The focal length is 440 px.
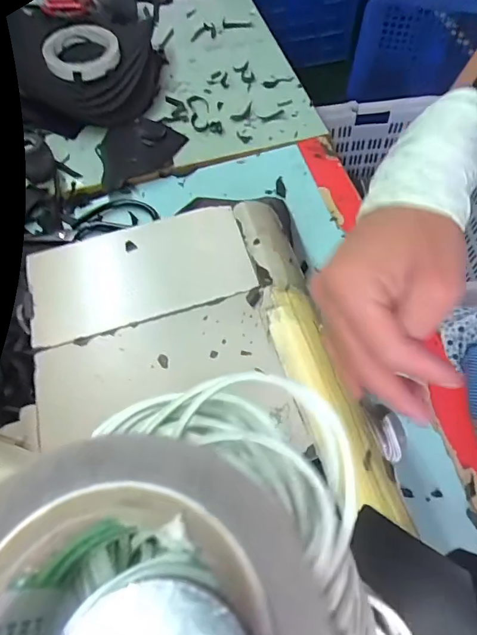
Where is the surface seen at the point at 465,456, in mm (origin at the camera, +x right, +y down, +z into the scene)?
(209, 128, 404)

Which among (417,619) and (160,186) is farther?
(160,186)

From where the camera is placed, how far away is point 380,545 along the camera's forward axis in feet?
0.828

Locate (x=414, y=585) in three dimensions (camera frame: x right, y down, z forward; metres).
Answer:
(0.094, 0.144, 0.237)

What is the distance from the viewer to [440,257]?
0.210 meters

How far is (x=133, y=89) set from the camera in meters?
0.632

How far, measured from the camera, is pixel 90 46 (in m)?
0.633

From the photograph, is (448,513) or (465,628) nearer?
(465,628)

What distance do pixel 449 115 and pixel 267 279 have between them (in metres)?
0.160

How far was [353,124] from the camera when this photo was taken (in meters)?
1.259

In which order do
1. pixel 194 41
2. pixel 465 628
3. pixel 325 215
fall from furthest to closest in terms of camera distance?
1. pixel 194 41
2. pixel 325 215
3. pixel 465 628

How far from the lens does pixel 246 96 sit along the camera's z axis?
65.0 cm

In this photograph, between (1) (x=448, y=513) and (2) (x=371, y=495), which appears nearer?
(2) (x=371, y=495)

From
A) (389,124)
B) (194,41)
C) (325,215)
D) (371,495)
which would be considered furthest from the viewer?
(389,124)

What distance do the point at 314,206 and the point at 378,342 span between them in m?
0.375

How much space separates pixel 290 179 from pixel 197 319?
1.042 feet

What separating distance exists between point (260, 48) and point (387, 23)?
0.896 meters

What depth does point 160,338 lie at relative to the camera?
32.2 cm

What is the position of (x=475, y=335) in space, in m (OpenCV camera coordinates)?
(0.229, 0.018, 0.425)

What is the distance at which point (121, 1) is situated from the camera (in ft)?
2.384

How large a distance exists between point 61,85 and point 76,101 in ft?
0.089

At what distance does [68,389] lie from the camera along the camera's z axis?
1.021ft

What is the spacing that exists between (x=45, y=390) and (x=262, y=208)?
8.78 inches
